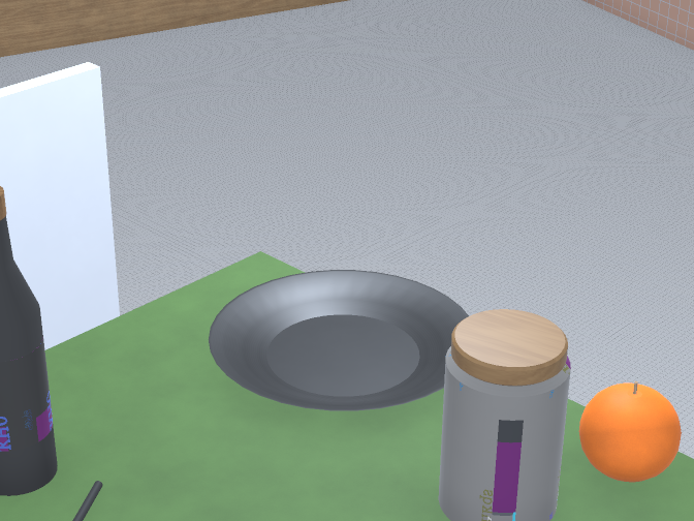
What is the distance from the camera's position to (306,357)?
1183 millimetres

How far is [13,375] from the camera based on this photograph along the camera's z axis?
0.98 meters

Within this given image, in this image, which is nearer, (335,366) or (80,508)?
(80,508)

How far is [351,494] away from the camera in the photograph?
1.02 metres

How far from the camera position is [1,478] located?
1014mm

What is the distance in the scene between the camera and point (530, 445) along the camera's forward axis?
93.8 cm

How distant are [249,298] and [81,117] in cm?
35.2

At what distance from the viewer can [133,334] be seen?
1.22 meters

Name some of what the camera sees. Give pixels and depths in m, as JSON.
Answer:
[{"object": "jar", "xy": [503, 418], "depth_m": 0.925}, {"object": "plate", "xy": [337, 339], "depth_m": 1.208}, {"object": "bottle", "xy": [1, 355], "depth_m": 0.965}]

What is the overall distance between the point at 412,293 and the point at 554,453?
0.32 m

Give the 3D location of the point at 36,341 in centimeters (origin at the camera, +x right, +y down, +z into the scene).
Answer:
(-21.8, 5.7, 98.2)

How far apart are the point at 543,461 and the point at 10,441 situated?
37.8 centimetres

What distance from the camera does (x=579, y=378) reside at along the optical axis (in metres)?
2.76

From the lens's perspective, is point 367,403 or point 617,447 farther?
point 367,403

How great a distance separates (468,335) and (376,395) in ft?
0.66

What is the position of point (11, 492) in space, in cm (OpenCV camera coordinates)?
(-24.4, 16.9, 102.0)

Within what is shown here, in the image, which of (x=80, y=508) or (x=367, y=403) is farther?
(x=367, y=403)

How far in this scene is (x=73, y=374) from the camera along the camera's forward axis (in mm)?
1164
